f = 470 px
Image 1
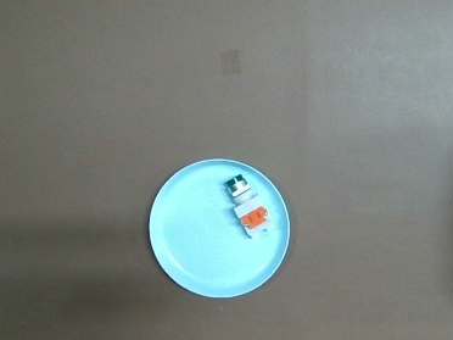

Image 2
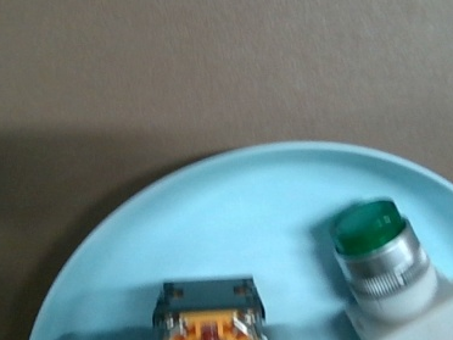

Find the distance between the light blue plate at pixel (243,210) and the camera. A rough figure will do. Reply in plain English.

16 centimetres from the camera.

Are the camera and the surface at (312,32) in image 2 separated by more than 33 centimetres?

No

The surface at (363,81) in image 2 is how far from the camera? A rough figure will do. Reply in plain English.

It's 16 centimetres away.

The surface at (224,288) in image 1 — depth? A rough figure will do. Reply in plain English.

62 centimetres or so.

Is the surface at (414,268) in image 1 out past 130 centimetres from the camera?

No

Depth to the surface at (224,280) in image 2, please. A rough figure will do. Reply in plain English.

Around 16 centimetres.

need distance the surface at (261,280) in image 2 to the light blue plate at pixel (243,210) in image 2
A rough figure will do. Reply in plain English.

I'd say 3 centimetres.

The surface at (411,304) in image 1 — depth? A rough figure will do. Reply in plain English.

Around 61 centimetres.

